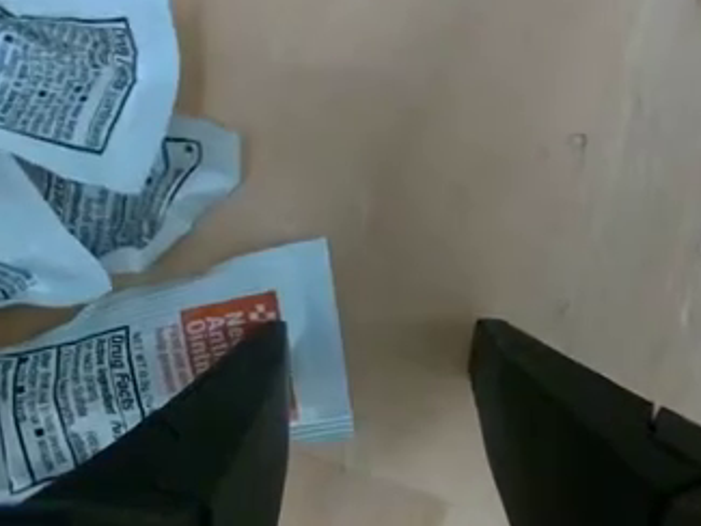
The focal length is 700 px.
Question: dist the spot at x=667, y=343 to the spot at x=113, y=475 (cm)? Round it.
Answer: 9 cm

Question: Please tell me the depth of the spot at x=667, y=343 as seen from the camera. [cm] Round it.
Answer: 11 cm

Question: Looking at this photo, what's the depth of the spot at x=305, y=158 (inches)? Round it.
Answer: 4 in

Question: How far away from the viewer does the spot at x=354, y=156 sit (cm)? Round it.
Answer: 11 cm

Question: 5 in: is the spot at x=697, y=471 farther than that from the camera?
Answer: no

